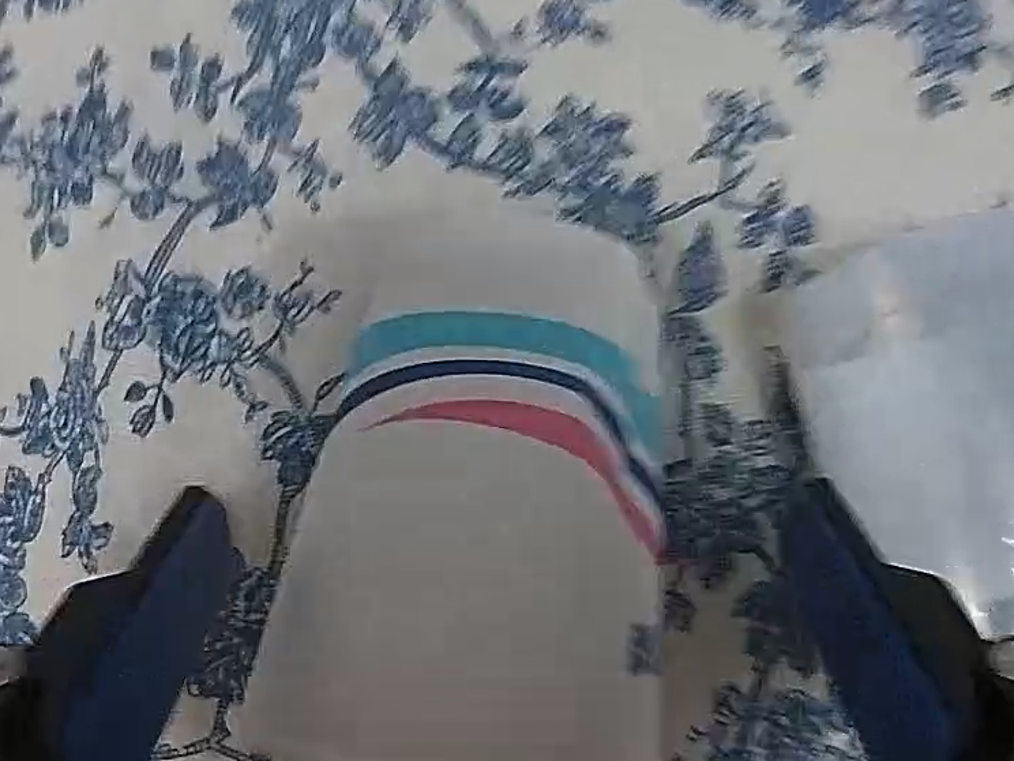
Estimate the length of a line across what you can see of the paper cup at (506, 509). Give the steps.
Actual size: about 5.4 cm
Edge pixels: (313, 464), (665, 546)
Size in pixels = sqrt((665 - 313)^2 + (546 - 464)^2) = 361 px
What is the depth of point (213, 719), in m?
0.15
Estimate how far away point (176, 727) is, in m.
0.15
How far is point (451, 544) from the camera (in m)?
0.10
